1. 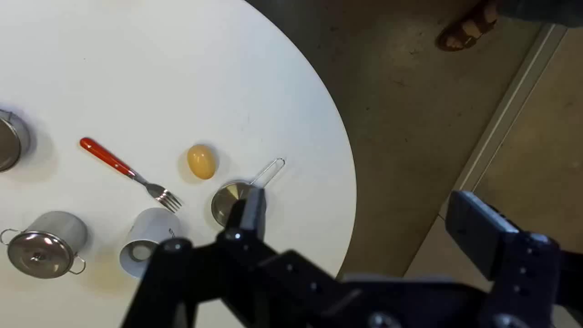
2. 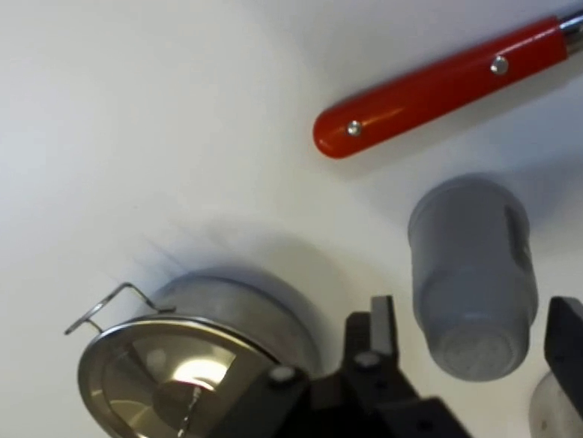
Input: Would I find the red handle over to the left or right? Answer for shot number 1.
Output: Left
